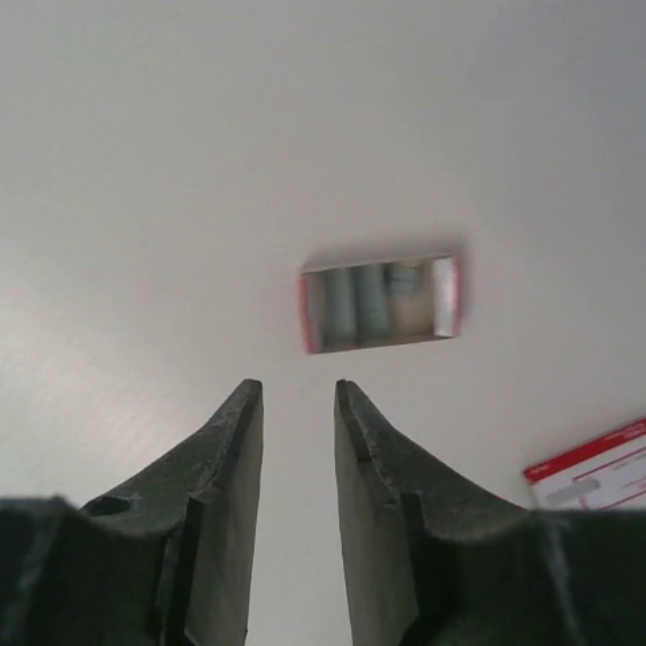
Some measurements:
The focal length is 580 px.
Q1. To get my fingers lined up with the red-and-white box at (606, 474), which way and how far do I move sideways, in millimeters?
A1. Right 150 millimeters.

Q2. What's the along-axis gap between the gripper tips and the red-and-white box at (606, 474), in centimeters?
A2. Around 3.8 centimeters.

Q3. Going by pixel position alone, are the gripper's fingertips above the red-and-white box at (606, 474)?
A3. Yes.

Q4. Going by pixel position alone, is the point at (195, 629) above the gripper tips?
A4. No.

